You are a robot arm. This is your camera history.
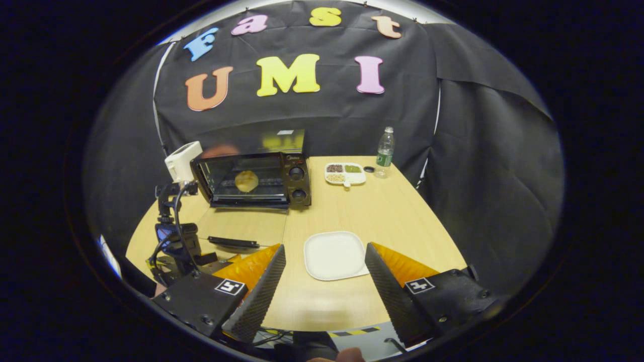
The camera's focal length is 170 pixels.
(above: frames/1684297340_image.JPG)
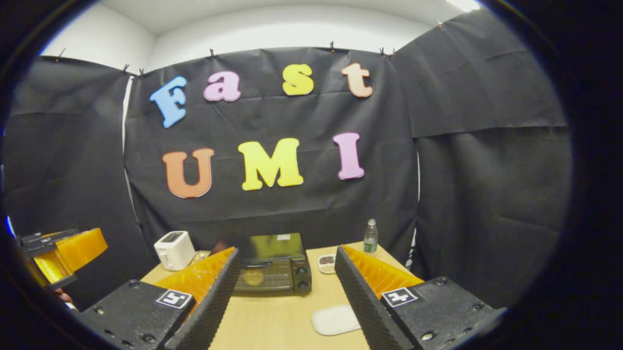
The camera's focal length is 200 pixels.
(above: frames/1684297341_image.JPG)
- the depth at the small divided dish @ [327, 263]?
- Around 76.4 centimetres
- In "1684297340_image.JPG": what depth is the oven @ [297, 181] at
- Around 42.2 centimetres
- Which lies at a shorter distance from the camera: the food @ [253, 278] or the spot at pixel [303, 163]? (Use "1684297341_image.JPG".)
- The food @ [253, 278]
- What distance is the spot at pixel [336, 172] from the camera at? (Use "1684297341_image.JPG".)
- Around 113.1 centimetres
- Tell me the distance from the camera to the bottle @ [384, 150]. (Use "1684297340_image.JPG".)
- Around 56.0 centimetres
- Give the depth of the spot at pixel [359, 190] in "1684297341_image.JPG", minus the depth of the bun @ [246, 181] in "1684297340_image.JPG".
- 67.3 centimetres
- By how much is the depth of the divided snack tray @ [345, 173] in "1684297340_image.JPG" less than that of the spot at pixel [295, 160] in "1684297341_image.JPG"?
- 47.9 centimetres
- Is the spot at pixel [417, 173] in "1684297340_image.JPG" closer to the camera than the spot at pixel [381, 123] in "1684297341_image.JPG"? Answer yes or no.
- Yes
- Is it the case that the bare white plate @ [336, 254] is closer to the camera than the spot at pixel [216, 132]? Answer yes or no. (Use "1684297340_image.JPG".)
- Yes
